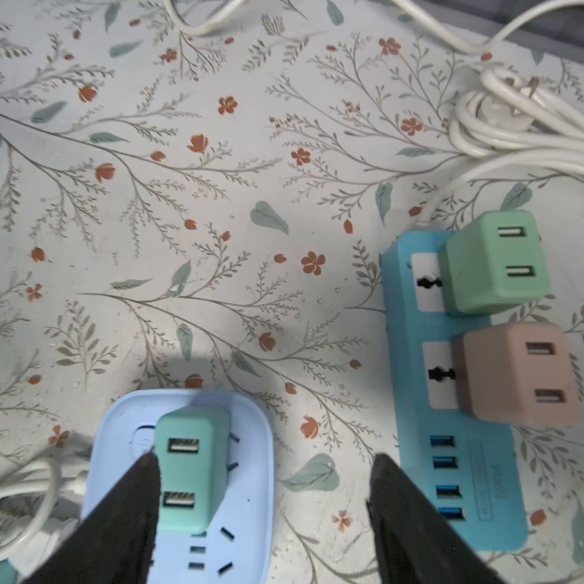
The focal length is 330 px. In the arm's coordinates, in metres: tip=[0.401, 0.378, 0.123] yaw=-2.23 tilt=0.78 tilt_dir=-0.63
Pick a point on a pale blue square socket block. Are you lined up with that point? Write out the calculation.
Pale blue square socket block: at (255, 454)
Going straight down, the gripper lands at: (266, 437)
Offset right in the image ≈ -0.005 m
Offset up in the image ≈ -0.008 m
Image right, in the arm's axes = (cos(yaw), sin(yaw)) = (cos(-2.23), sin(-2.23)) = (-0.612, -0.790)
Image up, in the arm's axes = (-sin(yaw), cos(yaw)) = (0.790, -0.612)
Move = offset right · image right + offset up · image up = -0.005 · (-0.612, -0.790) + (-0.008) · (0.790, -0.612) = (-0.003, 0.009) m
Target = tip + move = (0.401, 0.378) + (-0.003, 0.009) = (0.398, 0.387) m
Distance to move = √((-0.003)² + 0.009²) = 0.009 m
Lined up (within 0.02 m)? 0.009 < 0.02, so yes
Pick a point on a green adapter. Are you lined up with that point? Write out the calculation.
Green adapter: at (493, 263)
Going straight down, the gripper lands at: (266, 437)
Offset right in the image ≈ 0.104 m
Offset up in the image ≈ 0.073 m
Image right, in the arm's axes = (cos(yaw), sin(yaw)) = (cos(-2.23), sin(-2.23)) = (-0.612, -0.790)
Image up, in the arm's axes = (-sin(yaw), cos(yaw)) = (0.790, -0.612)
Move = offset right · image right + offset up · image up = 0.104 · (-0.612, -0.790) + 0.073 · (0.790, -0.612) = (-0.006, -0.127) m
Target = tip + move = (0.401, 0.378) + (-0.006, -0.127) = (0.395, 0.251) m
Distance to move = √((-0.006)² + (-0.127)²) = 0.127 m
Lined up (within 0.02 m)? 0.127 ≥ 0.02, so no
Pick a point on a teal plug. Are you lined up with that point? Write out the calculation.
Teal plug: at (187, 471)
Going straight down, the gripper lands at: (266, 437)
Offset right in the image ≈ -0.030 m
Offset up in the image ≈ -0.007 m
Image right, in the arm's axes = (cos(yaw), sin(yaw)) = (cos(-2.23), sin(-2.23)) = (-0.612, -0.790)
Image up, in the arm's axes = (-sin(yaw), cos(yaw)) = (0.790, -0.612)
Move = offset right · image right + offset up · image up = -0.030 · (-0.612, -0.790) + (-0.007) · (0.790, -0.612) = (0.013, 0.028) m
Target = tip + move = (0.401, 0.378) + (0.013, 0.028) = (0.414, 0.406) m
Distance to move = √(0.013² + 0.028²) = 0.031 m
Lined up (within 0.02 m)? 0.031 ≥ 0.02, so no
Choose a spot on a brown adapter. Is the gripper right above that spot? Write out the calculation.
Brown adapter: at (518, 374)
Going straight down, the gripper lands at: (266, 437)
Offset right in the image ≈ 0.105 m
Offset up in the image ≈ 0.027 m
Image right, in the arm's axes = (cos(yaw), sin(yaw)) = (cos(-2.23), sin(-2.23)) = (-0.612, -0.790)
Image up, in the arm's axes = (-sin(yaw), cos(yaw)) = (0.790, -0.612)
Move = offset right · image right + offset up · image up = 0.105 · (-0.612, -0.790) + 0.027 · (0.790, -0.612) = (-0.043, -0.099) m
Target = tip + move = (0.401, 0.378) + (-0.043, -0.099) = (0.358, 0.279) m
Distance to move = √((-0.043)² + (-0.099)²) = 0.108 m
Lined up (within 0.02 m)? 0.108 ≥ 0.02, so no
